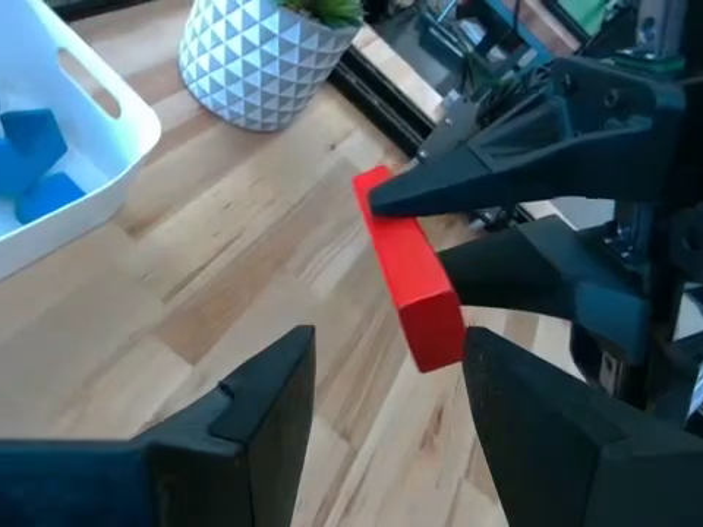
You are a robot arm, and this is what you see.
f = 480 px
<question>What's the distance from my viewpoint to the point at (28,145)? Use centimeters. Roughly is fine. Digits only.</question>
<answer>30</answer>
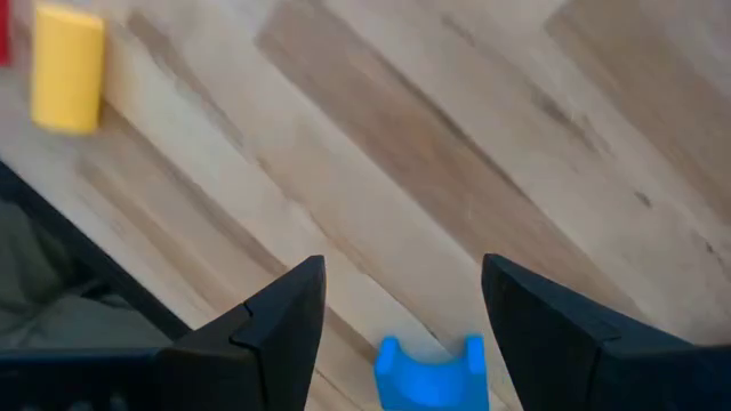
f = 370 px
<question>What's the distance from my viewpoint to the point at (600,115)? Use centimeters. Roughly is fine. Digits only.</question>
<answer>17</answer>
